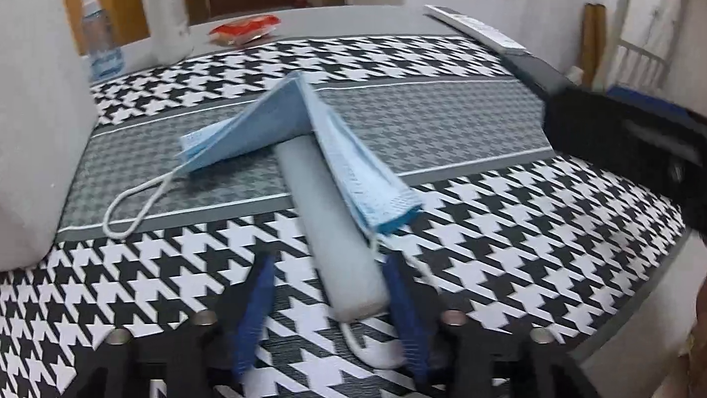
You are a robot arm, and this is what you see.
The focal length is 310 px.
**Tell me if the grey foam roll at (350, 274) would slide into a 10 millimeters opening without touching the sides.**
No

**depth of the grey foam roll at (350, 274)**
117 millimeters

